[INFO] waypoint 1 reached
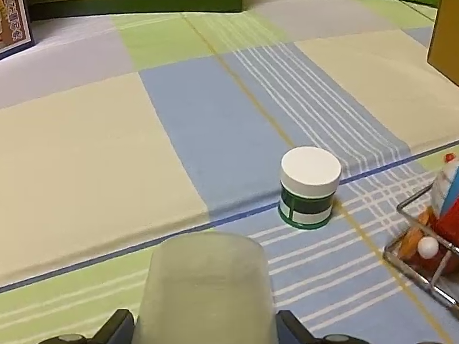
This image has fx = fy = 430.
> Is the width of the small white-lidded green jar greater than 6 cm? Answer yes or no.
No.
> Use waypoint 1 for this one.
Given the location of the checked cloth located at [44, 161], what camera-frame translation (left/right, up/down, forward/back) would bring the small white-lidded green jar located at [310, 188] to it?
Left 15.4 cm / up 2.1 cm / forward 5.6 cm.
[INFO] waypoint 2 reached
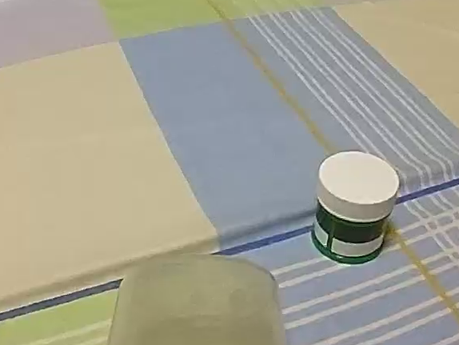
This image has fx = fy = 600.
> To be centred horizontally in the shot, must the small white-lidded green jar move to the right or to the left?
Left.
